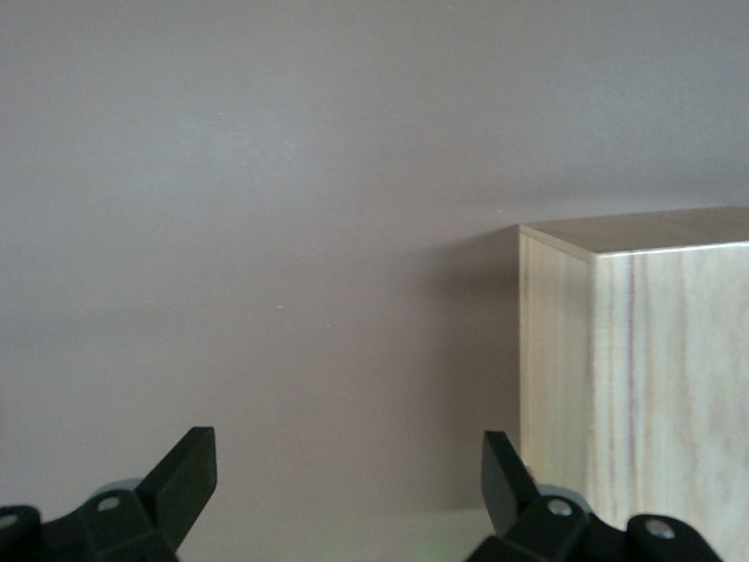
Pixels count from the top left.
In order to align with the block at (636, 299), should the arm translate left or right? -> right
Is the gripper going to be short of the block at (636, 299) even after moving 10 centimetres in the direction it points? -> yes
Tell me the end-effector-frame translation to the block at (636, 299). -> right by 22.1 centimetres; up by 3.3 centimetres; forward by 21.0 centimetres
